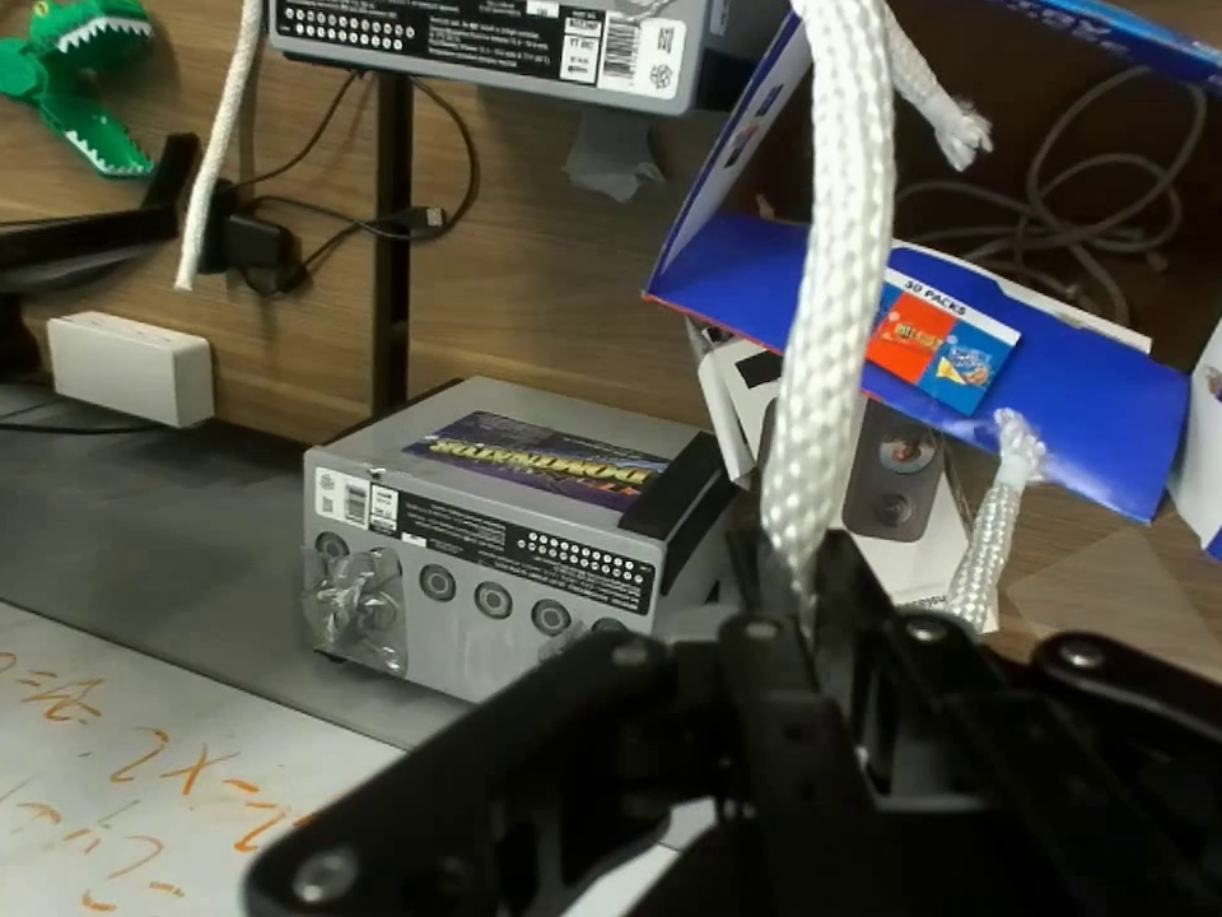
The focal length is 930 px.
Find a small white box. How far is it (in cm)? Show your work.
Pixel: (127, 364)
Edges: (50, 347), (213, 388)
Size in the image = sqrt((213 - 50)**2 + (388 - 347)**2) = 168 px
True size ~ 15.6 cm
Depth = focal length * true size / size in the image = 930 * 15.6 / 168 = 86.4 cm
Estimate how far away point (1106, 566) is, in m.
0.619
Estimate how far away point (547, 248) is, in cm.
68.7
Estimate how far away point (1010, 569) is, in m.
0.644
